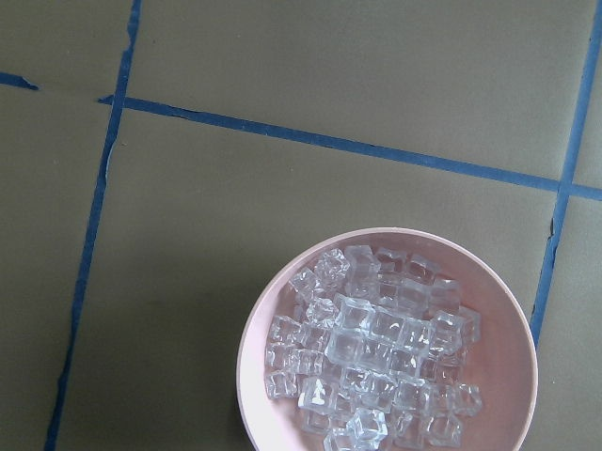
what is distance of the surface at column 567, row 387 to the camera
A. 174 mm B. 571 mm C. 384 mm D. 259 mm
C
Give me the direct distance from the surface at column 453, row 283 to the surface at column 144, row 337.
A. 182 mm B. 272 mm C. 408 mm D. 121 mm
B
Distance from camera: which is greater, the surface at column 453, row 283 or the surface at column 144, row 337?
A. the surface at column 144, row 337 B. the surface at column 453, row 283
A
What's the camera depth reading for the surface at column 256, row 32?
A. 386 mm B. 889 mm C. 586 mm D. 1349 mm
A
